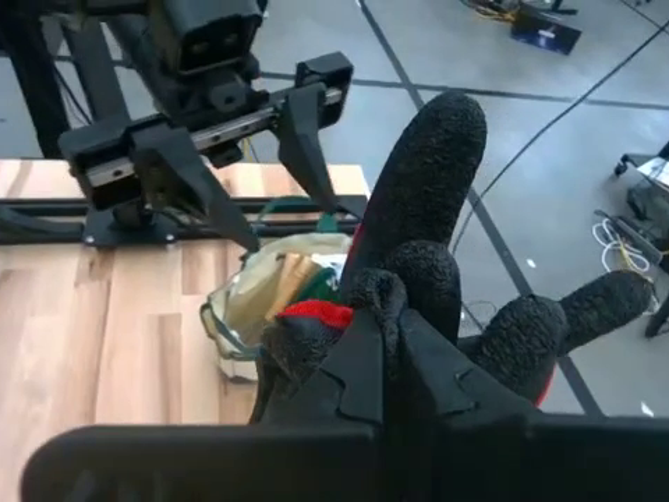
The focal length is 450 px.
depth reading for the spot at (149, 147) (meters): 0.24
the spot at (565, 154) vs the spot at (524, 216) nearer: spot at (524, 216)
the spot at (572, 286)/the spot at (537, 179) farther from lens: spot at (537, 179)
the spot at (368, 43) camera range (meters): 3.24
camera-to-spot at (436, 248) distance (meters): 0.13
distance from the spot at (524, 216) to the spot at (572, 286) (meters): 0.45
